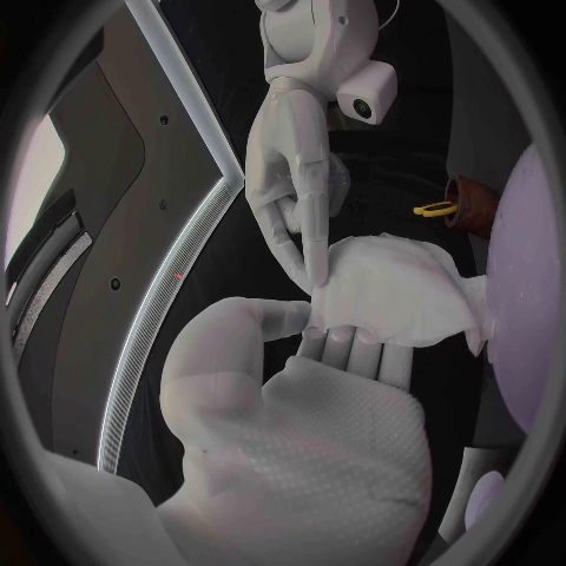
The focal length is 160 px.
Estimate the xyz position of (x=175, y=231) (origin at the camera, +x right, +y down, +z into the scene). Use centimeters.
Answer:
(-84.5, -31.6, 101.8)

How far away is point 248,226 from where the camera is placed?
41.69 inches

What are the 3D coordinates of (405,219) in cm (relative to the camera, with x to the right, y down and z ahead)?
(52.8, -22.9, 58.3)

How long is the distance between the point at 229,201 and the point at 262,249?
69.3 cm

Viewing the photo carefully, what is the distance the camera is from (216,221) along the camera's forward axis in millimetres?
1263

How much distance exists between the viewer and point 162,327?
1.06 meters

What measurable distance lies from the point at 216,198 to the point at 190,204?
23.3cm

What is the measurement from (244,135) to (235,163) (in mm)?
236

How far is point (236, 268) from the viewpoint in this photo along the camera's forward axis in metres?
0.94

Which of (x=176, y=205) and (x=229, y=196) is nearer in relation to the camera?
(x=176, y=205)

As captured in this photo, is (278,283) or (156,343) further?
(156,343)

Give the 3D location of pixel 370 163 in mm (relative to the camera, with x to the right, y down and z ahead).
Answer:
(513, -591, 801)

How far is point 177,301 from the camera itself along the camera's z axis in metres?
1.09

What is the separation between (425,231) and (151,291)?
65.81 inches

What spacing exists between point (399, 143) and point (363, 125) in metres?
0.23

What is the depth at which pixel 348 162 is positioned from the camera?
879 mm

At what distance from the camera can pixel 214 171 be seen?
1.13 metres

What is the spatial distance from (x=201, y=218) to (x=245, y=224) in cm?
42.3

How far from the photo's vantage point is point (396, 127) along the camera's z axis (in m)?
0.62

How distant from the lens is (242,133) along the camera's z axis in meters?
1.07
